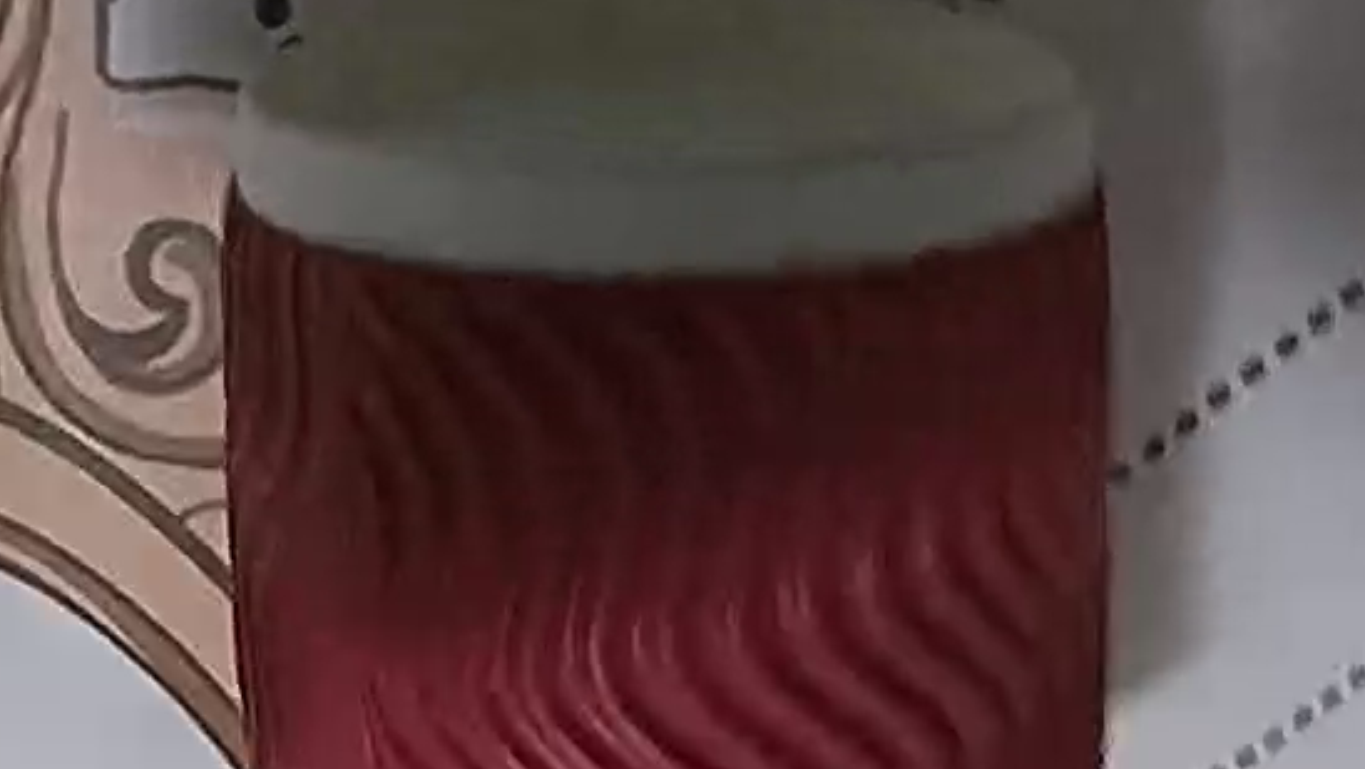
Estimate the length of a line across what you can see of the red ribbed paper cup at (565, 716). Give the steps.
Real size ≈ 6.5 cm
Opposite edges: (242, 716), (1105, 716)
Size in pixels = 1105 − 242 = 863 px
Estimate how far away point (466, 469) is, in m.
0.091
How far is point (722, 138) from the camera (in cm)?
8.5
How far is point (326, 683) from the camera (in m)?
0.102
